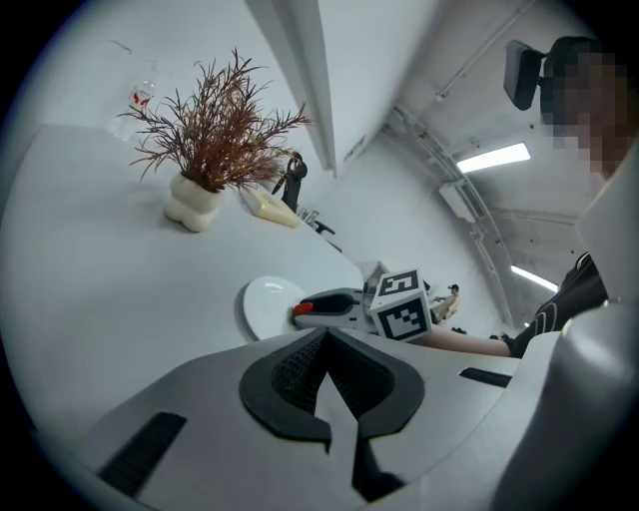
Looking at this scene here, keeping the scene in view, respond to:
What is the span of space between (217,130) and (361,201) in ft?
10.561

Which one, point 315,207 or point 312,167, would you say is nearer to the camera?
point 312,167

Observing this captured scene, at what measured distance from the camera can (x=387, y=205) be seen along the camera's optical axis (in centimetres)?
300.0

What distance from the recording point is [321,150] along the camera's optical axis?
1623 millimetres

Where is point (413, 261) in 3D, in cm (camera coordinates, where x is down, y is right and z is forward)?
(16.9, 214.1, 323.5)

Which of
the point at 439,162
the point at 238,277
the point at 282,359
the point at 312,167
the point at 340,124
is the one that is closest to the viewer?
the point at 282,359

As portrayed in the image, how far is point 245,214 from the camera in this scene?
0.411 meters

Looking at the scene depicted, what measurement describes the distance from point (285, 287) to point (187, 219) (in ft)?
0.682

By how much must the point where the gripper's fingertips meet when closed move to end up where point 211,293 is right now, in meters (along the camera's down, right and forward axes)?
(-0.003, -0.152, 0.057)

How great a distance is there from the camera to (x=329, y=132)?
1.183m

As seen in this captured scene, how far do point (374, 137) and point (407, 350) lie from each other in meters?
3.702

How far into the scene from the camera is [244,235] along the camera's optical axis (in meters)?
0.329

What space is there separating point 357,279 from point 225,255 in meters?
0.599

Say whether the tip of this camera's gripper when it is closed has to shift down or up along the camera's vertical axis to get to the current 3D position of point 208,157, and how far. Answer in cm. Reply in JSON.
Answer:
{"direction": "up", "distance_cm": 18.5}

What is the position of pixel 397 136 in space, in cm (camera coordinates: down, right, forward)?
(-249.9, 158.4, 250.5)

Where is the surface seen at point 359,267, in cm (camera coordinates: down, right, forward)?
(30.5, 86.6, 342.8)

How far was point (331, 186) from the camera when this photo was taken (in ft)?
9.889

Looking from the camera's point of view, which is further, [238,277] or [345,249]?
[345,249]

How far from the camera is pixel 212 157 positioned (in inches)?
6.11

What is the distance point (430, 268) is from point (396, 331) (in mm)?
3986

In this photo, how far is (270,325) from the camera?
19.1 cm

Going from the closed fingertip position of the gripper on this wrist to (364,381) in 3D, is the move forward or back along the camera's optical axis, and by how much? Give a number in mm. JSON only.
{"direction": "back", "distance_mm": 46}

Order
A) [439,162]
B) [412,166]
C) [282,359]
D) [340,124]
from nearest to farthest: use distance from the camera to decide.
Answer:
1. [282,359]
2. [340,124]
3. [439,162]
4. [412,166]

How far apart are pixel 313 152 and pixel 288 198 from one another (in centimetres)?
92.1

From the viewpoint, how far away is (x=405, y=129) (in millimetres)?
2154

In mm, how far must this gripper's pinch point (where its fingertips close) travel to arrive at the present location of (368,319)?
100

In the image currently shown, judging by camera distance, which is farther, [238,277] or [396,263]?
[396,263]
